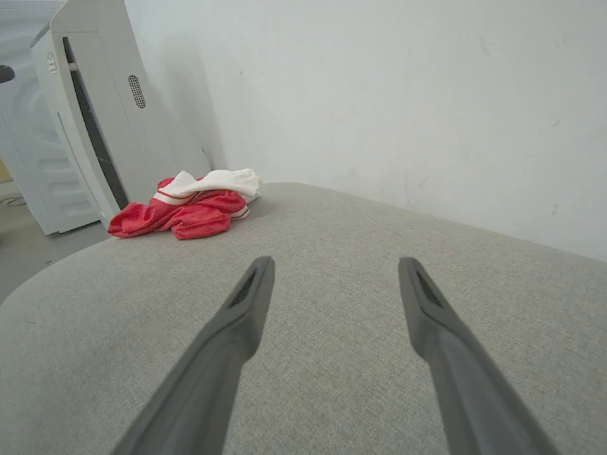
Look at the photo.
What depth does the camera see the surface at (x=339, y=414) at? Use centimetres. 18.1cm
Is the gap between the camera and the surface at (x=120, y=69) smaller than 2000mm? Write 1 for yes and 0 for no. 1
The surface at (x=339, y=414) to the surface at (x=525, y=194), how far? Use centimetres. 48.6cm
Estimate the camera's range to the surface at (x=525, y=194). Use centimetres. 47.6cm
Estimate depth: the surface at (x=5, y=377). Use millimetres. 300mm
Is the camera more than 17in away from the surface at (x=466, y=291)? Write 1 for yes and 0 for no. 0
